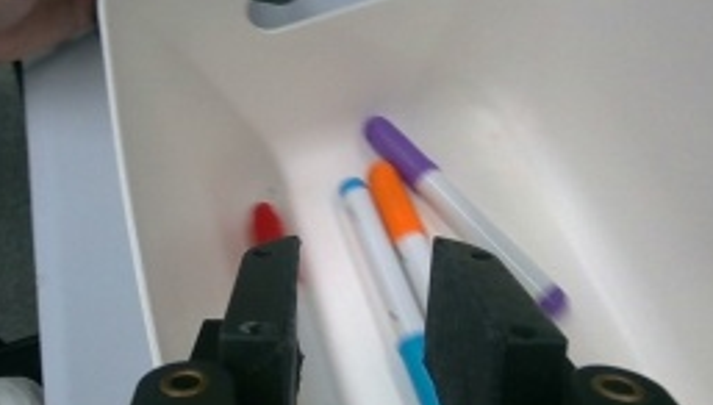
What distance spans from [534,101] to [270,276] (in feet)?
0.825

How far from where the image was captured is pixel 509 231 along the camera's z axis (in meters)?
0.301

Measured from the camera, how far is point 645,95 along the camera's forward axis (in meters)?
0.242

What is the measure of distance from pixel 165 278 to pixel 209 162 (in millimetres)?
120

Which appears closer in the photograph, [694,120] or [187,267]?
[187,267]

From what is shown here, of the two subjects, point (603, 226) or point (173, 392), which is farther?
point (603, 226)

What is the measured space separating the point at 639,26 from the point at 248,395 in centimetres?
21.7

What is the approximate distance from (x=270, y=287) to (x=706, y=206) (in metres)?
0.199

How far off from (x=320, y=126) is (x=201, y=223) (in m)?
0.105

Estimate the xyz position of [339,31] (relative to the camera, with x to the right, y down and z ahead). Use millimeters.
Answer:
(-8, -76, 275)

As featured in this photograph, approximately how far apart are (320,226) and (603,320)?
138 millimetres

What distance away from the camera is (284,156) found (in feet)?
1.051

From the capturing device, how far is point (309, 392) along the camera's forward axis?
253mm

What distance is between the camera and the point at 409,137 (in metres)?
0.326

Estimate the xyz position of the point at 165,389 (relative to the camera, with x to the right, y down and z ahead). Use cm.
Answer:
(-2.2, 2.1, 6.6)

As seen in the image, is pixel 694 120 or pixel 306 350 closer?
pixel 694 120

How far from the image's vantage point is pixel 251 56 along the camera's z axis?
0.268 meters

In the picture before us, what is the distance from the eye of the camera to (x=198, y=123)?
0.261m

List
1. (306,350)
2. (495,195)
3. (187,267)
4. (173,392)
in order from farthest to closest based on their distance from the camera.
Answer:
(495,195)
(306,350)
(187,267)
(173,392)

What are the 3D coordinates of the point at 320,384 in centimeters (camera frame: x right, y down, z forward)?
(-1.6, 7.9, 25.6)

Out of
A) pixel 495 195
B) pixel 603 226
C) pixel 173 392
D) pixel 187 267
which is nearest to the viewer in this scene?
pixel 173 392

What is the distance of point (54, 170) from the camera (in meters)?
0.340

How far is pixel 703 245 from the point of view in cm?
23.5
